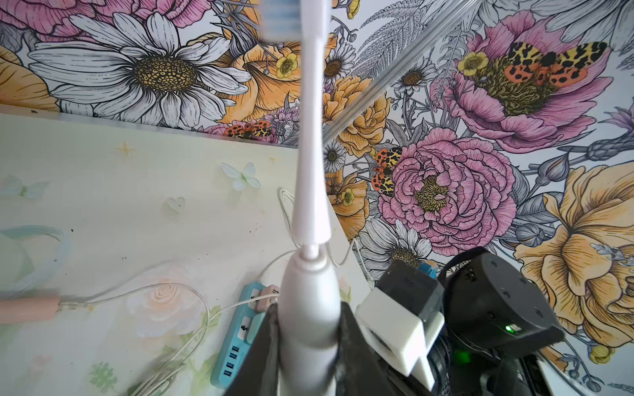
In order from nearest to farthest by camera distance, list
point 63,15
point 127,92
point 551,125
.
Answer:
point 63,15
point 127,92
point 551,125

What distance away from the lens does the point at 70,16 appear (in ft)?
1.011

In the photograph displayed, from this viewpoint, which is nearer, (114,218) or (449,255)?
(114,218)

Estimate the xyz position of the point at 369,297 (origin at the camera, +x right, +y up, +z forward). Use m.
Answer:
(0.036, -0.060, 0.134)

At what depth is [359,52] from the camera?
0.601 metres

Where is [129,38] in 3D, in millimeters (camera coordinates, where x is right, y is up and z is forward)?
(-291, 232, 359)

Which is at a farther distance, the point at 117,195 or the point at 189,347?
the point at 117,195

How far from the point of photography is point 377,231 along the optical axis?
788 mm

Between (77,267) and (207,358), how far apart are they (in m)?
0.232

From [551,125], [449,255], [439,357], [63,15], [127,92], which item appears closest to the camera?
[439,357]

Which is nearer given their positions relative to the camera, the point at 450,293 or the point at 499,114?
the point at 450,293

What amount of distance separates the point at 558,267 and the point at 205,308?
0.758 meters

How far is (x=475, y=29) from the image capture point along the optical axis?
0.579m

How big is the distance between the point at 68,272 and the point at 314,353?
1.361 feet

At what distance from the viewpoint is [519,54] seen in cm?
52.7

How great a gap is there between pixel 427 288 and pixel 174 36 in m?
0.498

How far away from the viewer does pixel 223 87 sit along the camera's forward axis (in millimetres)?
514

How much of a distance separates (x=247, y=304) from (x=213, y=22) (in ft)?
1.590

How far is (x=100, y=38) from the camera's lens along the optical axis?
34.3cm

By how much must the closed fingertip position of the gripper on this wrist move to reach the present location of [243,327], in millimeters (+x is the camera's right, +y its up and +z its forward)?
(-120, -178, 304)

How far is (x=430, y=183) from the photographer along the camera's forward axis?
0.667 meters

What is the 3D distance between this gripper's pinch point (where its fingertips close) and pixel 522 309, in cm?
17.5

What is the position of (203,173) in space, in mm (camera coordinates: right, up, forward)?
(-256, 41, 533)

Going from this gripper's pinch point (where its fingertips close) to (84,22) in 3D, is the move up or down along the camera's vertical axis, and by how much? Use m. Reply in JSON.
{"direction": "up", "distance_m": 0.278}

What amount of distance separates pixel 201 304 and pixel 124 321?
0.109m

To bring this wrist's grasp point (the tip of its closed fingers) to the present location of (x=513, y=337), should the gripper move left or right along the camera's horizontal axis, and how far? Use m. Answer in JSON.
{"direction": "right", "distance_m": 0.155}

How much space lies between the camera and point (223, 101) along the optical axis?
55.0cm
